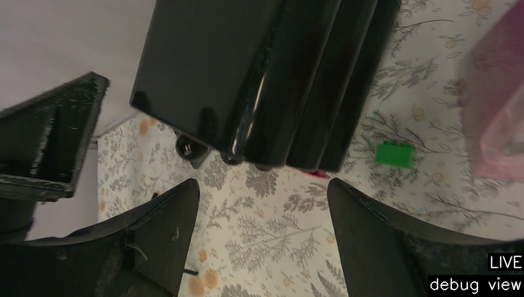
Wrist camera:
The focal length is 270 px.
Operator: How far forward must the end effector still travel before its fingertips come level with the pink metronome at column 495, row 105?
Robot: About 4.6 centimetres
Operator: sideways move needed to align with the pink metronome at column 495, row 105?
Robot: 14.5 centimetres right
